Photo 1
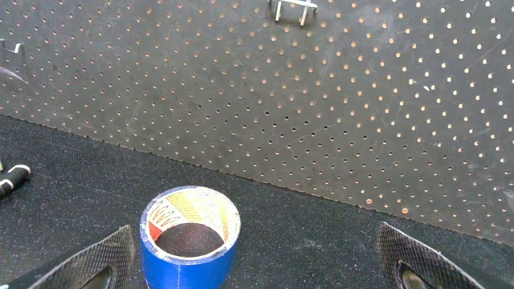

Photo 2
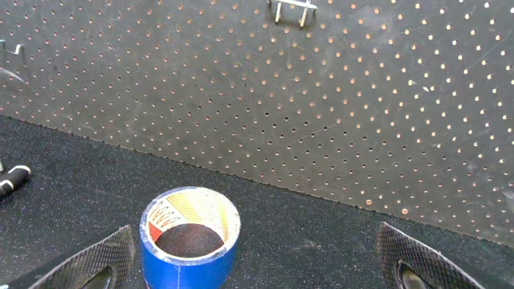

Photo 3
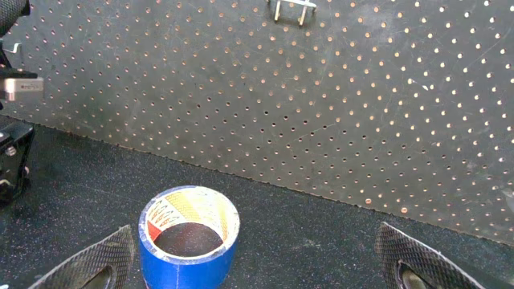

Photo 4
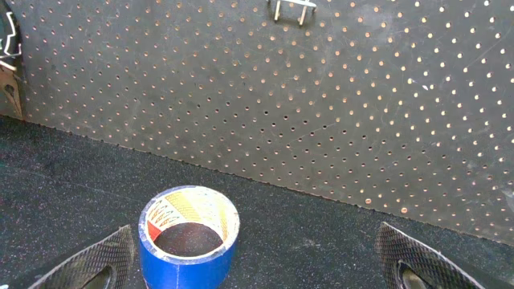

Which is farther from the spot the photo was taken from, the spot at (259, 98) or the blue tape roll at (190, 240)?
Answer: spot at (259, 98)
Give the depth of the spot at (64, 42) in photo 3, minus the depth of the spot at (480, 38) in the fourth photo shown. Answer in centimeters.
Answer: 7.7
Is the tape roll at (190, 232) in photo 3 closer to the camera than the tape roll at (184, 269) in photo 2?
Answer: No.
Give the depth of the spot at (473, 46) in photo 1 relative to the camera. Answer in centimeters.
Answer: 27.1
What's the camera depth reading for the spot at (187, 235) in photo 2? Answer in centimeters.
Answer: 28.1
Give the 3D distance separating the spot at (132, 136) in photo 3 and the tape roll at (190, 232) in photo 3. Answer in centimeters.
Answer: 18.7
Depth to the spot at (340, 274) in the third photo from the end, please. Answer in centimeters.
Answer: 27.4
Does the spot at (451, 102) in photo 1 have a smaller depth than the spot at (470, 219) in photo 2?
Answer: Yes.
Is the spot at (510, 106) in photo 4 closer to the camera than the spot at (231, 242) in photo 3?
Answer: No.
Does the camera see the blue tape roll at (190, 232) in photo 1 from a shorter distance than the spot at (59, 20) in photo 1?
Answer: Yes.
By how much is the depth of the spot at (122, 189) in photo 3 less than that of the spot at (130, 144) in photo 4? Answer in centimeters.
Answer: 7.3
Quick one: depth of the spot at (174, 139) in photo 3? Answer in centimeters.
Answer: 37.6
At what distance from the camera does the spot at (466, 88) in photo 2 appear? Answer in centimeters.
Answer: 28.8
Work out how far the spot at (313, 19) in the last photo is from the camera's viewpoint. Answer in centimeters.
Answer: 28.5
